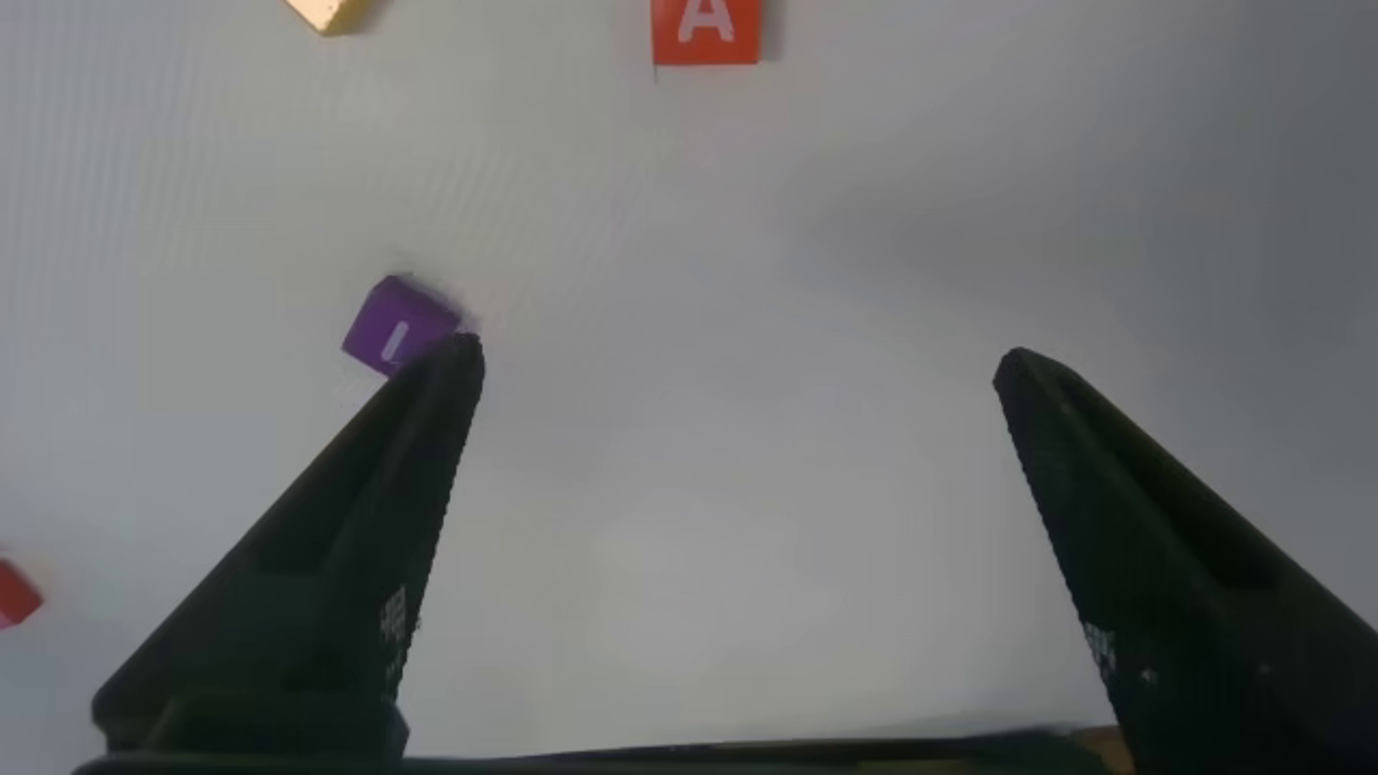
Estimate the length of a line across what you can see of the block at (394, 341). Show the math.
True size ≈ 3.3 cm
Endpoints: (378, 369), (424, 291)
Size in pixels = sqrt((424 - 378)^2 + (369 - 291)^2) = 91 px
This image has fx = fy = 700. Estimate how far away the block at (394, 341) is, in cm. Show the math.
Depth = focal length * true size / size in pixels = 700 * 3.3 / 91 = 25.4 cm
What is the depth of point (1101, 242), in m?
0.23
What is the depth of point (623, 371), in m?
0.26
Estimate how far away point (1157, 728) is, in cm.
8.0
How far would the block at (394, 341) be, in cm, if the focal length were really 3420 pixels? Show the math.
Depth = focal length * true size / size in pixels = 3420 * 3.3 / 91 = 124.0 cm
